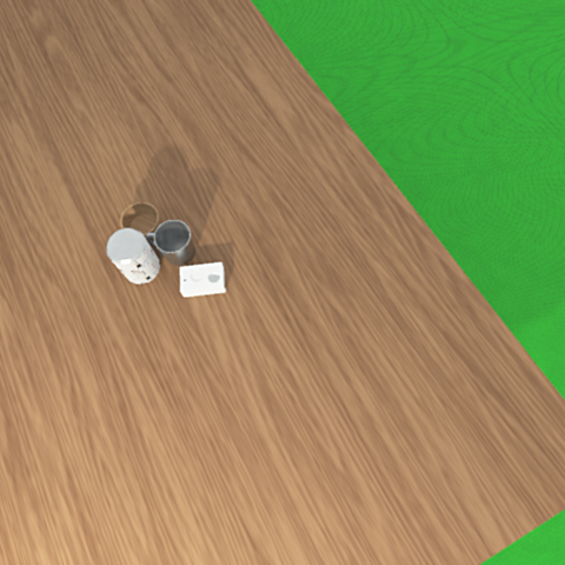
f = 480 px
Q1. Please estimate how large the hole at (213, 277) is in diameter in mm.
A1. 24

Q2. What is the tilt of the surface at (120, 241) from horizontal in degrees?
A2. 0

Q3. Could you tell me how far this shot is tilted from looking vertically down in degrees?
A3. 22

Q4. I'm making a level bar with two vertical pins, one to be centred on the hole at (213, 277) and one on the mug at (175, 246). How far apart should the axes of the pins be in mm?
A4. 104

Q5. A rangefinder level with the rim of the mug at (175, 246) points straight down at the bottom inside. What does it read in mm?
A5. 64

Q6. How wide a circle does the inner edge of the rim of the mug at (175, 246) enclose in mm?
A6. 68

